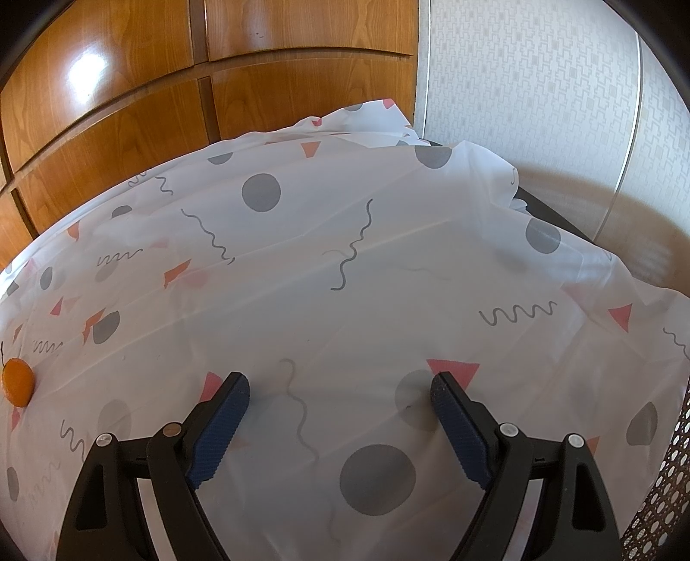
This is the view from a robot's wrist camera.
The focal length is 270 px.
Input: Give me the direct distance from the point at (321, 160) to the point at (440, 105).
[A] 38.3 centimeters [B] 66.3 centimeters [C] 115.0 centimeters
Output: A
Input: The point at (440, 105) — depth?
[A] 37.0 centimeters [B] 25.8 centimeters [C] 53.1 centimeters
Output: A
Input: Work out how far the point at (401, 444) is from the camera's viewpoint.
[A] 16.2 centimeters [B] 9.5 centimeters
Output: B
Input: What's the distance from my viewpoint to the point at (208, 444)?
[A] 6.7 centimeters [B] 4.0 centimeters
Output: A
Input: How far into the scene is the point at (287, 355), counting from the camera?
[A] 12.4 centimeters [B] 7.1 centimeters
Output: A
